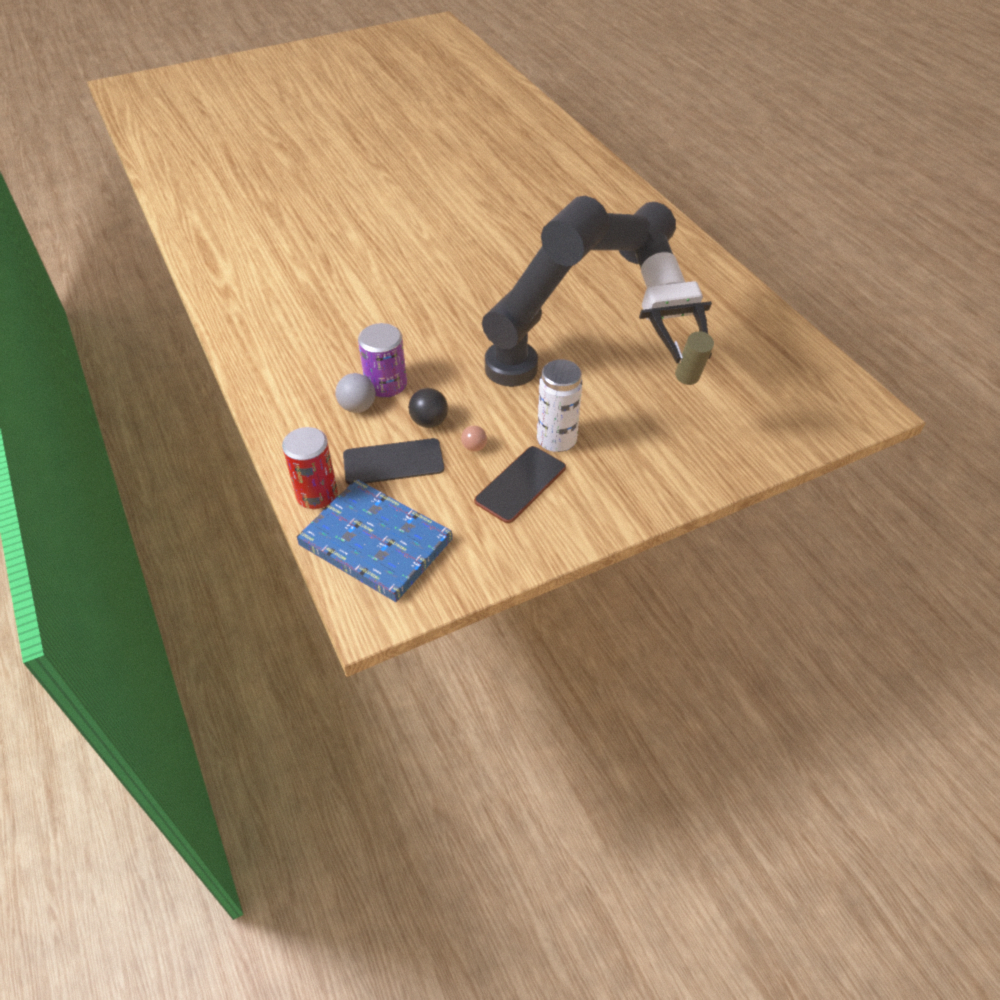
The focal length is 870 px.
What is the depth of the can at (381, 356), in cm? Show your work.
Physical span ≈ 12.7 cm
Opposite edges: (378, 323), (386, 397)
Apparent span = √((386 − 378)² + (397 − 323)²) = 74 px
Distance = focal length × physical span ÷ apparent span = 870 × 12.7 ÷ 74 = 149.3 cm
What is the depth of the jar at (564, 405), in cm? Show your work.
Physical span ≈ 6.2 cm
Opposite edges: (539, 404), (579, 407)
Apparent span = √((579 − 539)² + (407 − 404)²) = 40 px
Distance = focal length × physical span ÷ apparent span = 870 × 6.2 ÷ 40 = 134.8 cm
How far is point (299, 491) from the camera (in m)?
1.33
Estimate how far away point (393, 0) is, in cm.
431.7
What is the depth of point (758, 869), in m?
1.64
